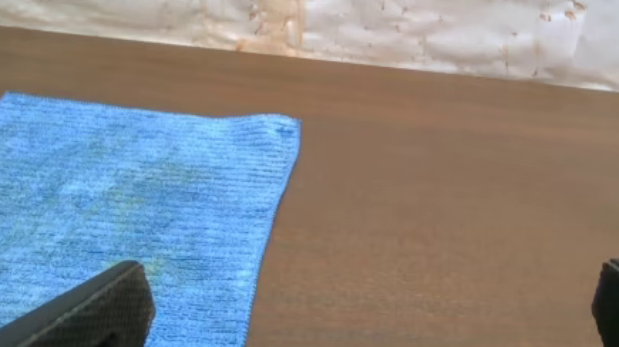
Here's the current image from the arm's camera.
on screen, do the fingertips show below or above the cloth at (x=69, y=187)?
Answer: below
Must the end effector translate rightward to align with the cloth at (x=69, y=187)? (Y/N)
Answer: N
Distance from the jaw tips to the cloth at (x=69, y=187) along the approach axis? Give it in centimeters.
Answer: 20.4
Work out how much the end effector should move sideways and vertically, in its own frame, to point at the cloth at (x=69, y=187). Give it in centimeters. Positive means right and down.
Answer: (-23.8, 12.8)
